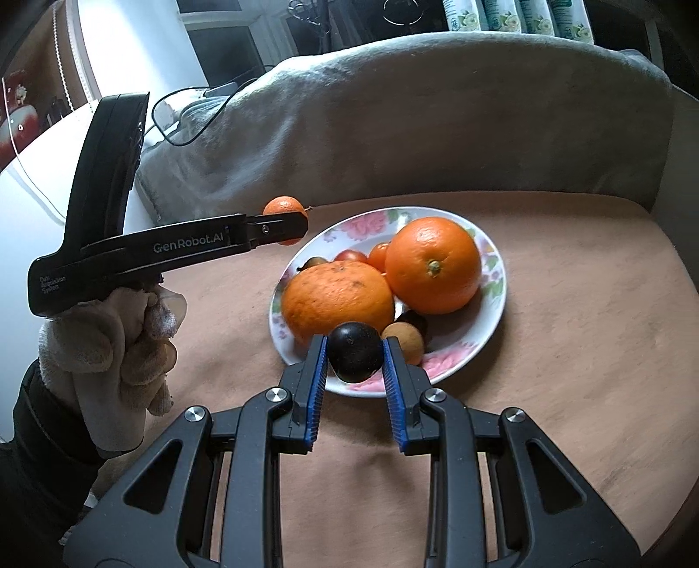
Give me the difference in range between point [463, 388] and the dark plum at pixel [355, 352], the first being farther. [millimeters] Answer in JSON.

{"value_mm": 38}

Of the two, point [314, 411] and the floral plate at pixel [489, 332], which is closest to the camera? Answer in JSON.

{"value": "point [314, 411]"}

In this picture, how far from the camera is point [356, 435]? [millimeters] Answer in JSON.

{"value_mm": 144}

